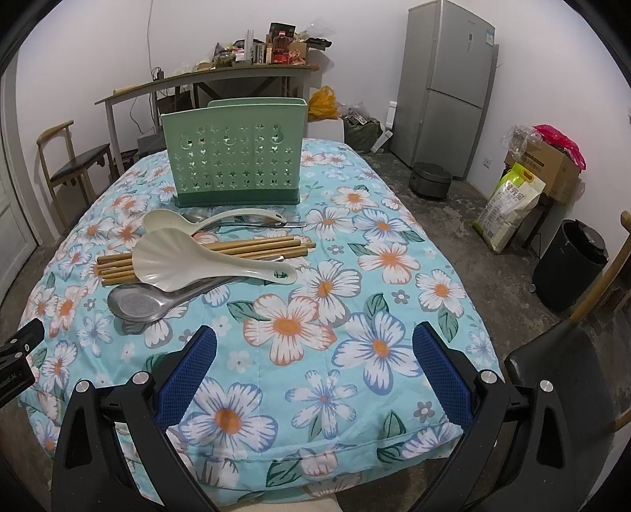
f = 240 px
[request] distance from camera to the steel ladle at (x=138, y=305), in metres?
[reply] 0.179m.
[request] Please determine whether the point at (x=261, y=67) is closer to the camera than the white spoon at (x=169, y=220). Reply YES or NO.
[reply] NO.
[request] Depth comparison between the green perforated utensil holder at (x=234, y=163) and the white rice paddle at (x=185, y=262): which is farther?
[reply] The green perforated utensil holder.
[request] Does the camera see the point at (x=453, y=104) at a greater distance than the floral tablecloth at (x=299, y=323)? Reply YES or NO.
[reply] YES.
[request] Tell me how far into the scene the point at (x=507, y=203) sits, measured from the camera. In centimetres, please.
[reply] 101.7cm.
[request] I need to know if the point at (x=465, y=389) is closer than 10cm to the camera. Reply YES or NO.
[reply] YES.
